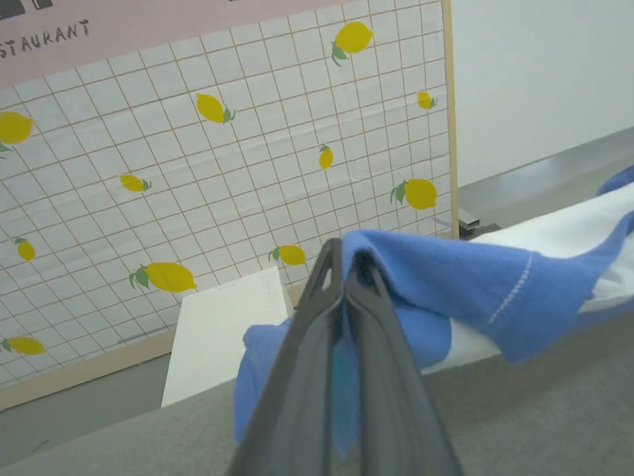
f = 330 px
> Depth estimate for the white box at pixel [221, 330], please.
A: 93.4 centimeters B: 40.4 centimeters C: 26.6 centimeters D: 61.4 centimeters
D
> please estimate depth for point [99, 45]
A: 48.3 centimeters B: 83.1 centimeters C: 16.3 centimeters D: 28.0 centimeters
A
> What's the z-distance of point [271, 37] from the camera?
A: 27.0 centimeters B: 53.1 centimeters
B
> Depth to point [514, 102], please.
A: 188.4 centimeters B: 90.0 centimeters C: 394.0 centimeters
B
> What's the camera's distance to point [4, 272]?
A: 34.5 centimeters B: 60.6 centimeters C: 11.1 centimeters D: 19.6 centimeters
B
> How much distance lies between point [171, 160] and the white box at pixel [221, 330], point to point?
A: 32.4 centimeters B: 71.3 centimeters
A
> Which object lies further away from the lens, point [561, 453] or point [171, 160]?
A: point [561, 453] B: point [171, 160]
B
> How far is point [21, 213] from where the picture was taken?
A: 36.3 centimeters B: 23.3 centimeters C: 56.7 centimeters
C
